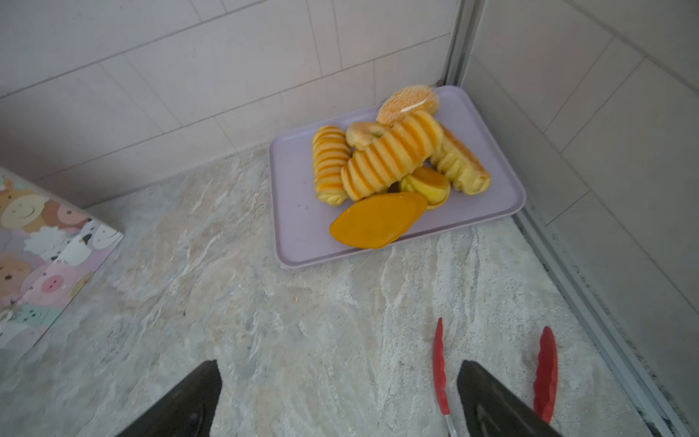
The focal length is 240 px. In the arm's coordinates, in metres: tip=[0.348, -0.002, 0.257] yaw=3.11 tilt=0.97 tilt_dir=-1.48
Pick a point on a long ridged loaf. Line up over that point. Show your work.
Long ridged loaf: pixel (391, 158)
Where the gripper would land: (370, 375)
Offset right in the picture ≈ 0.052 m
Offset up in the picture ≈ 0.238 m
Picture right, in the arm's axes = (cos(yaw), sin(yaw)) = (cos(3.11), sin(3.11)) = (-1.000, 0.032)
Picture up, in the arm's axes = (-sin(yaw), cos(yaw)) = (-0.032, -1.000)
Move = offset right × picture right + offset up × picture up = 0.052 × (-1.000, 0.032) + 0.238 × (-0.032, -1.000) = (-0.060, -0.236) m
New position = tip + move = (0.348, -0.002) + (-0.060, -0.236) = (0.288, -0.238) m
Length of the move = √((-0.060)² + (-0.236)²) = 0.244 m
Lined up to begin with (within 0.02 m)? 0.244 ≥ 0.02, so no
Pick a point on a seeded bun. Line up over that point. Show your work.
Seeded bun: pixel (409, 102)
Where the gripper would land: (370, 375)
Offset right in the picture ≈ 0.098 m
Offset up in the picture ≈ 0.382 m
Picture right, in the arm's axes = (cos(yaw), sin(yaw)) = (cos(3.11), sin(3.11)) = (-1.000, 0.032)
Picture up, in the arm's axes = (-sin(yaw), cos(yaw)) = (-0.032, -1.000)
Move = offset right × picture right + offset up × picture up = 0.098 × (-1.000, 0.032) + 0.382 × (-0.032, -1.000) = (-0.110, -0.379) m
New position = tip + move = (0.348, -0.002) + (-0.110, -0.379) = (0.238, -0.381) m
Length of the move = √((-0.110)² + (-0.379)²) = 0.395 m
Lined up to begin with (within 0.02 m)? 0.395 ≥ 0.02, so no
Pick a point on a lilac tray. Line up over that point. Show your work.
Lilac tray: pixel (299, 211)
Where the gripper would land: (370, 375)
Offset right in the picture ≈ -0.104 m
Offset up in the picture ≈ 0.232 m
Picture right, in the arm's axes = (cos(yaw), sin(yaw)) = (cos(3.11), sin(3.11)) = (-1.000, 0.032)
Picture up, in the arm's axes = (-sin(yaw), cos(yaw)) = (-0.032, -1.000)
Move = offset right × picture right + offset up × picture up = -0.104 × (-1.000, 0.032) + 0.232 × (-0.032, -1.000) = (0.097, -0.235) m
New position = tip + move = (0.348, -0.002) + (0.097, -0.235) = (0.445, -0.237) m
Length of the move = √(0.097² + (-0.235)²) = 0.254 m
Lined up to begin with (within 0.02 m)? 0.254 ≥ 0.02, so no
